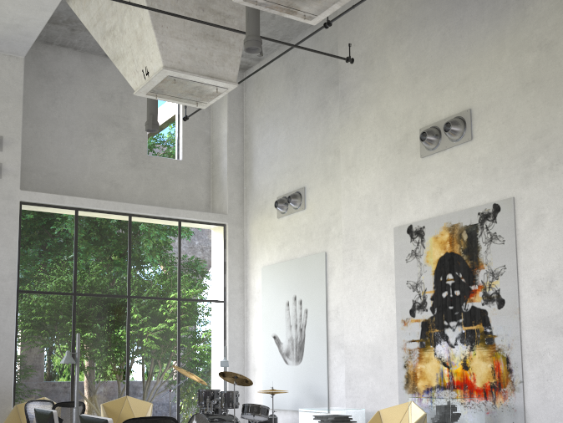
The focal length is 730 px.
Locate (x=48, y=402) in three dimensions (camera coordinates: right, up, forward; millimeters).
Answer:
(-3644, -2982, 11173)

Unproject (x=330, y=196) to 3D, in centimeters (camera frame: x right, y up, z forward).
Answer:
(93, 28, 1410)

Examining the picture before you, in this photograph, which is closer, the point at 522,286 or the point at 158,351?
the point at 522,286

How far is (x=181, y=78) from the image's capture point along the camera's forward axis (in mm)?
10756

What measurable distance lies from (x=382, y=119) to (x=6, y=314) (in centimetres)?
774

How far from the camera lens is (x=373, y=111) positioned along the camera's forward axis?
12548 mm

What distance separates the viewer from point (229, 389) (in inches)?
621

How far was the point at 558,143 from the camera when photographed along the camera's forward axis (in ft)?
30.7

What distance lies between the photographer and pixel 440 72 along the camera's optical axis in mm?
11298

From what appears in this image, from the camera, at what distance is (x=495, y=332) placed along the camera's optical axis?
974 centimetres

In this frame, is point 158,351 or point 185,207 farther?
point 158,351

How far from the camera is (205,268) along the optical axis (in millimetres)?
39413

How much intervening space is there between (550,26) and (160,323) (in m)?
26.0

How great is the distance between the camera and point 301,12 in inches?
361

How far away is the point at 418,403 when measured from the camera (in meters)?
42.4

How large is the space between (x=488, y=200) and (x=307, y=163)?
5.29m

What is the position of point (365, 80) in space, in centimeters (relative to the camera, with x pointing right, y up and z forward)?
(143, 221, 1284)

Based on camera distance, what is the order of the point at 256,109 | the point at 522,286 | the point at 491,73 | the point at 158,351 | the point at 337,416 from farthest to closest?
the point at 158,351 → the point at 337,416 → the point at 256,109 → the point at 491,73 → the point at 522,286

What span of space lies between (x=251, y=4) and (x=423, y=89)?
3659 millimetres

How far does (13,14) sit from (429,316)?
28.8 ft

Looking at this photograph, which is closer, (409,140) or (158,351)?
(409,140)

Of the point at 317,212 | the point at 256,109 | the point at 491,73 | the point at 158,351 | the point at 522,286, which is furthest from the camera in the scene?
the point at 158,351

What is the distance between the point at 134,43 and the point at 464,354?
6.55m
